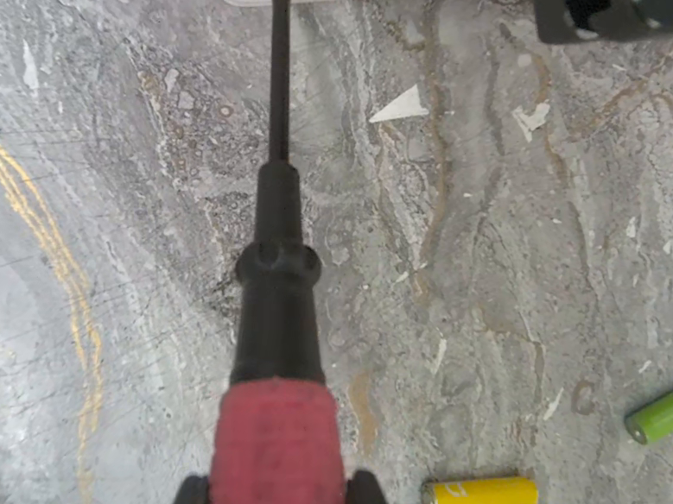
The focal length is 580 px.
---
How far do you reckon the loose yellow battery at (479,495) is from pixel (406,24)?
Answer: 15.7 cm
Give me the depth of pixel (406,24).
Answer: 17.9 cm
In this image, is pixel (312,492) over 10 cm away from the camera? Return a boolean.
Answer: false
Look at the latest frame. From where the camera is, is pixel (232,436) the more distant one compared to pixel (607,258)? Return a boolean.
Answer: false
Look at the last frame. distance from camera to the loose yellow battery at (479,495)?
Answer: 22.6 cm
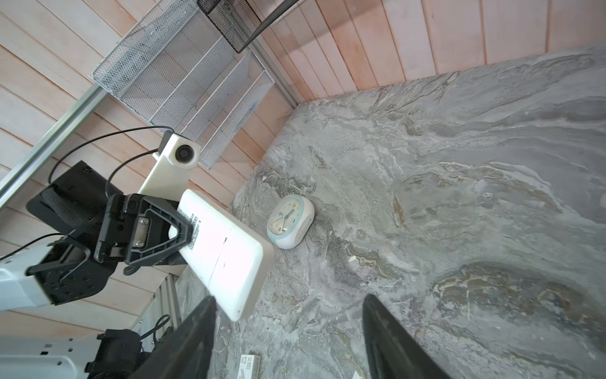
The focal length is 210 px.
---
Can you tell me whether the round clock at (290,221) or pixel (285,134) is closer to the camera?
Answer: the round clock at (290,221)
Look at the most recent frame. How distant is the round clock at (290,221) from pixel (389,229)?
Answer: 17.1 cm
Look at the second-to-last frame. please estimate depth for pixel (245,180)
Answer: 17.4 cm
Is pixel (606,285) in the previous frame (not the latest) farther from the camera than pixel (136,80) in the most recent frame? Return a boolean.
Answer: false
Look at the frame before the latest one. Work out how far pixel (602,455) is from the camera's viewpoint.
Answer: 25.4 cm
